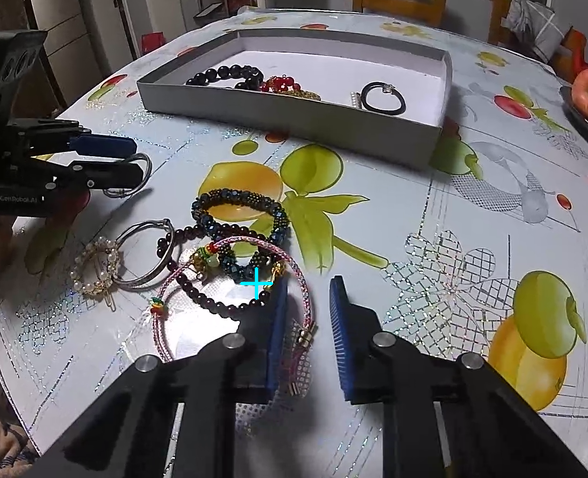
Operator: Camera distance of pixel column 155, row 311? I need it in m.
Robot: 0.126
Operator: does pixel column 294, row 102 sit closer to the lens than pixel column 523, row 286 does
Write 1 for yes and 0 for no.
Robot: 0
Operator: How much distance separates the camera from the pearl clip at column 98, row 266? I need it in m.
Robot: 0.149
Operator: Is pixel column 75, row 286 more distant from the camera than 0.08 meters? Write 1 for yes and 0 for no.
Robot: 1
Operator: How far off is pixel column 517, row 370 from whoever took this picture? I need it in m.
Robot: 0.096
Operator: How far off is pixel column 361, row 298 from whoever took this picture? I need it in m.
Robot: 0.130
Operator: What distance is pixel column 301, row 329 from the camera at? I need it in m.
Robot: 0.123
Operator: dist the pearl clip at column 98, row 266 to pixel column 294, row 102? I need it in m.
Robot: 0.167
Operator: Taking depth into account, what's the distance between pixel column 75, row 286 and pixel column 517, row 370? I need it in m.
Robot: 0.247
